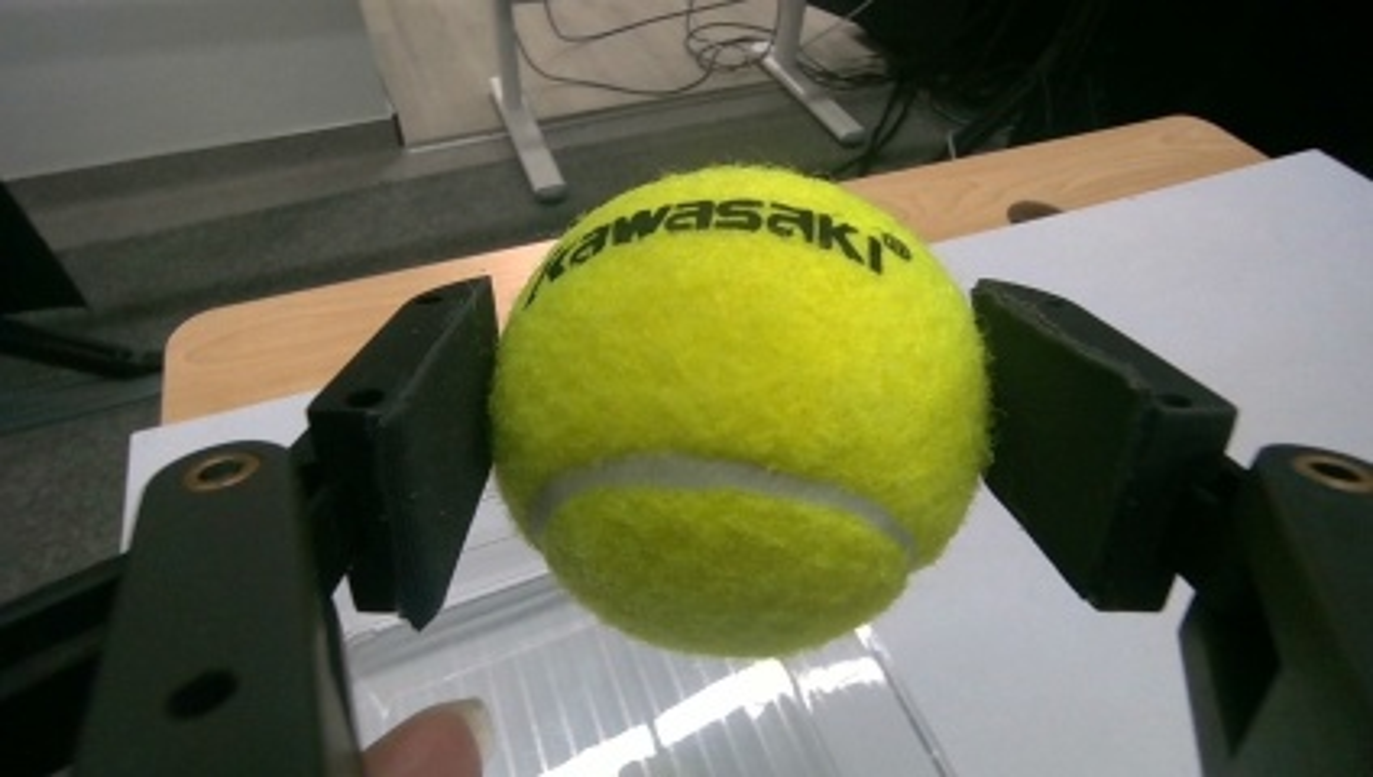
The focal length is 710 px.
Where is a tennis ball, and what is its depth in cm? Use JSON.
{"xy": [739, 380], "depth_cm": 7.9}
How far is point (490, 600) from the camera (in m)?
0.26
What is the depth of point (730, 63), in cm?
208.8
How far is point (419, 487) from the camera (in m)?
0.08
